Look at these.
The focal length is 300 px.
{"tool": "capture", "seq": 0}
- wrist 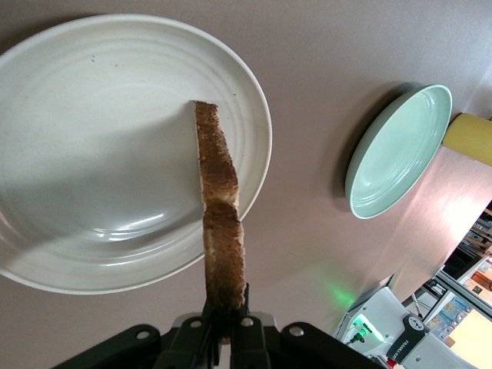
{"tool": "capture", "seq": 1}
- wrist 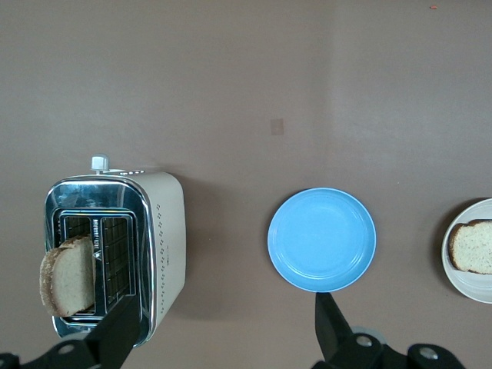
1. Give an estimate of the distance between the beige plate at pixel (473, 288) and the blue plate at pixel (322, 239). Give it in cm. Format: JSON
{"answer_cm": 29.4}
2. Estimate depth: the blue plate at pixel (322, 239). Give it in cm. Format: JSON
{"answer_cm": 56.4}
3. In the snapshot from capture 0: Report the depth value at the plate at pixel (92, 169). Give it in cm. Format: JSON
{"answer_cm": 18.8}
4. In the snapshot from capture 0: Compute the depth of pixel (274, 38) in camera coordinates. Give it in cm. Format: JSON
{"answer_cm": 22.7}
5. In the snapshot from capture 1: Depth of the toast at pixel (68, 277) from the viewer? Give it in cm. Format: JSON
{"answer_cm": 38.8}
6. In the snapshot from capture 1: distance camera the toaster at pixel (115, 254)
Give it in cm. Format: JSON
{"answer_cm": 44.2}
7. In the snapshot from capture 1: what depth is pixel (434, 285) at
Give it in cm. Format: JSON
{"answer_cm": 56.9}
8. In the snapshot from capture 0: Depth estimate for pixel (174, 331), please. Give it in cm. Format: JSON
{"answer_cm": 11.8}
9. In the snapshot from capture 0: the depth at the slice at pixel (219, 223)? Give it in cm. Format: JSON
{"answer_cm": 12.0}
